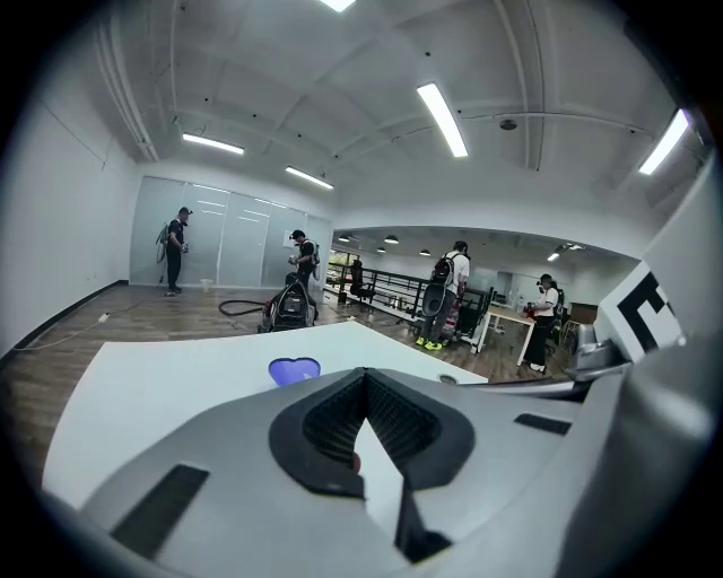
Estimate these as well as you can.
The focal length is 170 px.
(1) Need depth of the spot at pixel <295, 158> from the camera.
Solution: 3.41 meters.
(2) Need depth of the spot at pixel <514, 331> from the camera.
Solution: 3.86 meters.
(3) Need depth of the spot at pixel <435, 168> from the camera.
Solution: 2.81 meters.
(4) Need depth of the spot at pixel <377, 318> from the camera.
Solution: 3.38 meters.
